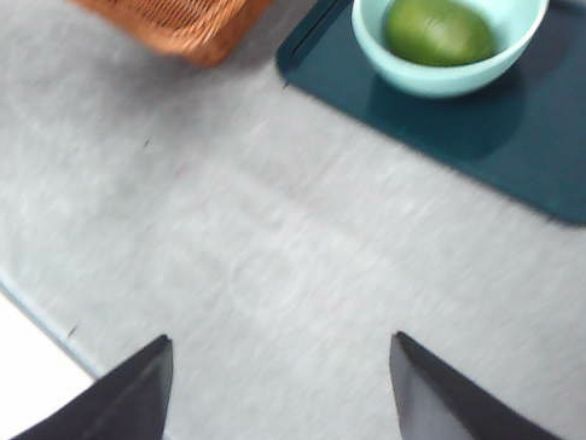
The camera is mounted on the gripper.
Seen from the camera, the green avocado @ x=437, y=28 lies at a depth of 358 mm.
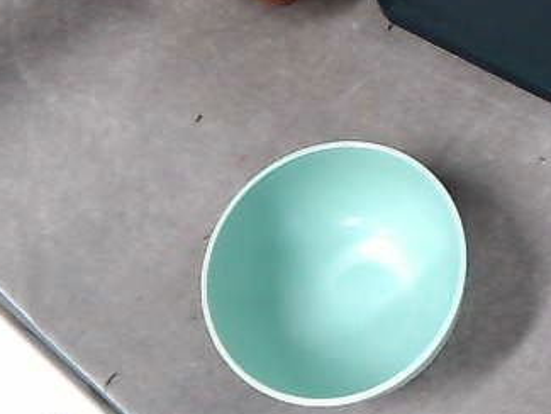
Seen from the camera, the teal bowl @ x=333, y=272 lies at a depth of 385 mm.
